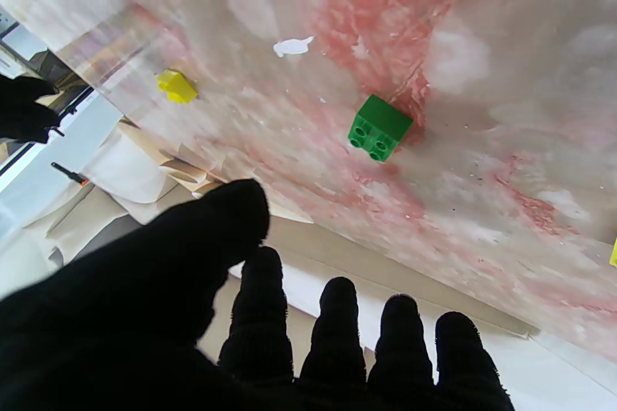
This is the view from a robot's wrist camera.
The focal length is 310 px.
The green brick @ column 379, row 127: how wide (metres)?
Somewhere near 0.031 metres.
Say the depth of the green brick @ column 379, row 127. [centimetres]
Approximately 19.0 centimetres.
